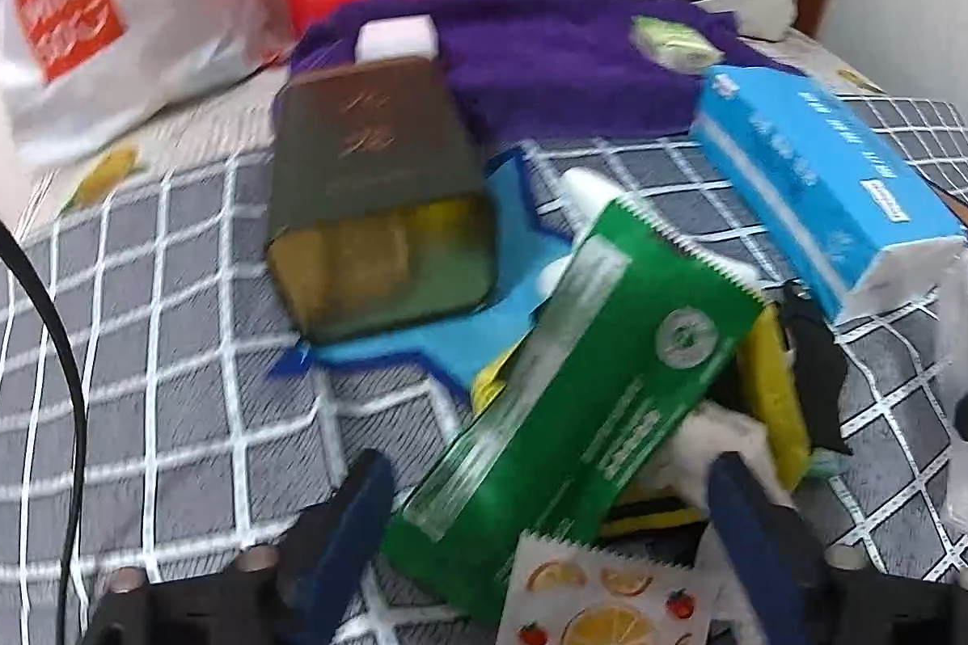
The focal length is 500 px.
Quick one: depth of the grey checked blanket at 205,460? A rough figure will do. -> Looking through the camera, the grey checked blanket at 205,460 is about 15 cm away.
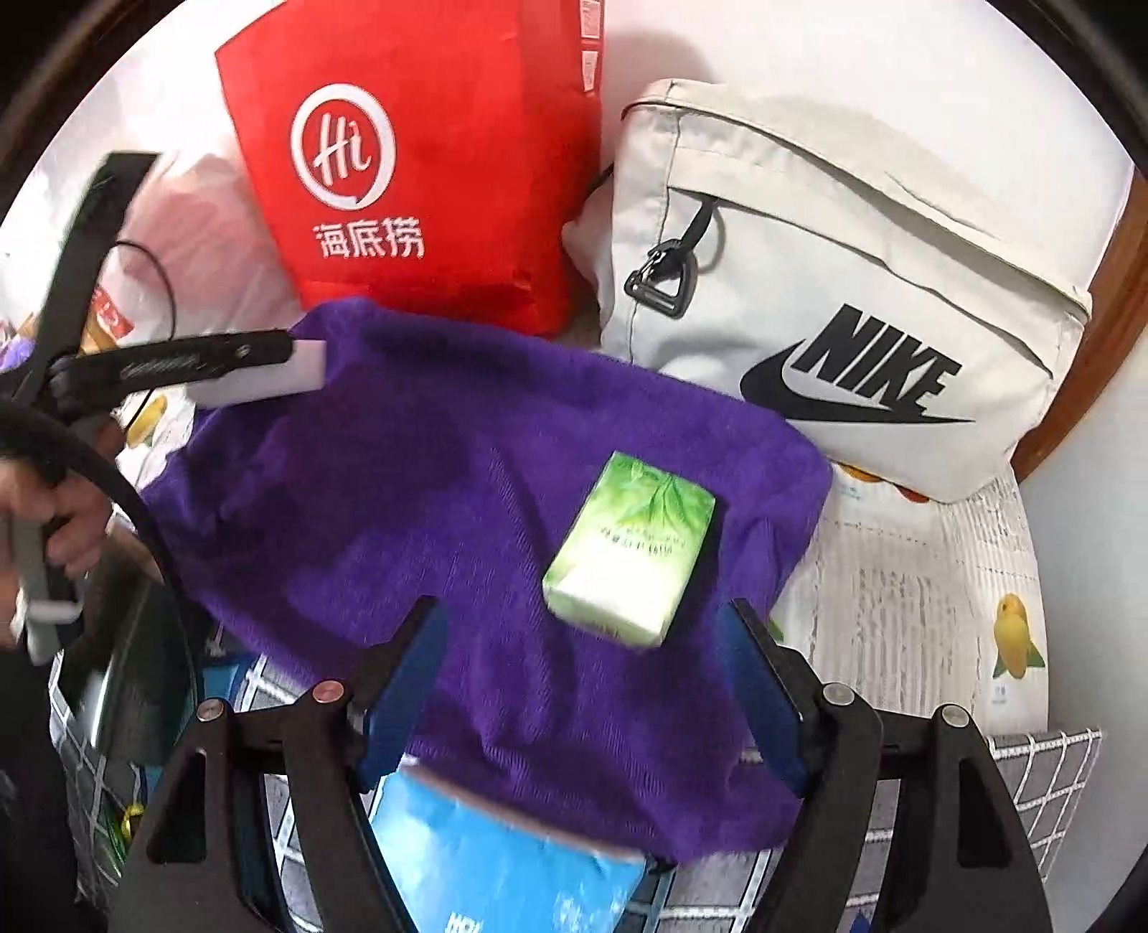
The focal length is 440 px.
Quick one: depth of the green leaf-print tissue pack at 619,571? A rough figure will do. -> Looking through the camera, the green leaf-print tissue pack at 619,571 is about 17 cm away.
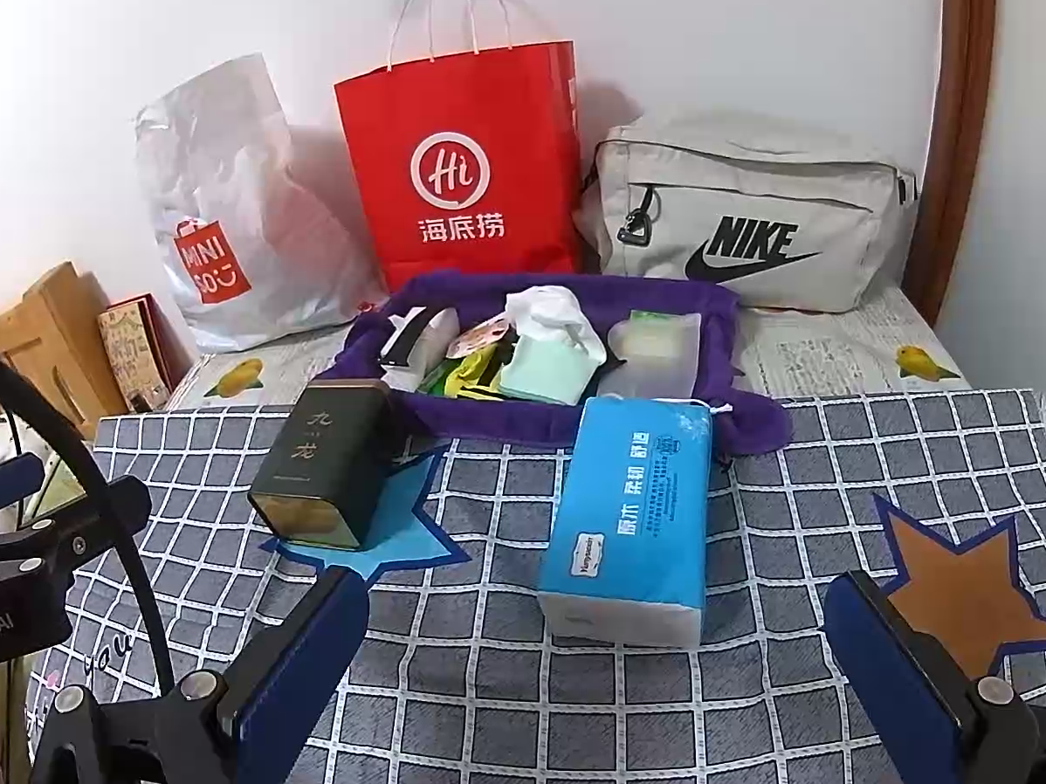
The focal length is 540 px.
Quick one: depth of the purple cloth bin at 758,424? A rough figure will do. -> Looking through the camera, the purple cloth bin at 758,424 is about 40 cm away.
